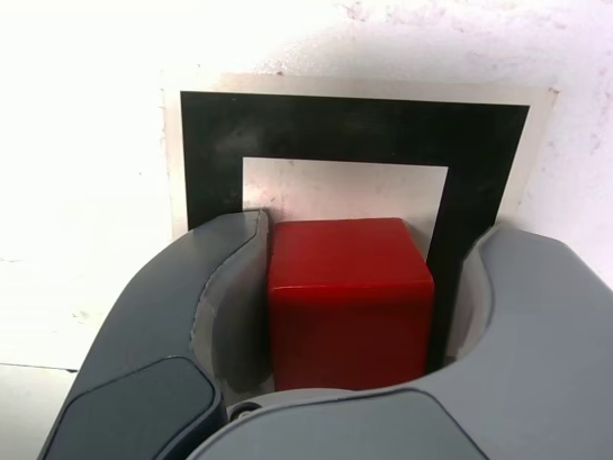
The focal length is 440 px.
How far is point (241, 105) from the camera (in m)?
0.126
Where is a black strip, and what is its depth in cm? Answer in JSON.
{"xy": [471, 138], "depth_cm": 12.6}
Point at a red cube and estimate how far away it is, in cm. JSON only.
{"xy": [349, 281], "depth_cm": 10.7}
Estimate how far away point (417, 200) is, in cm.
13.6
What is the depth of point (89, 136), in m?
0.133
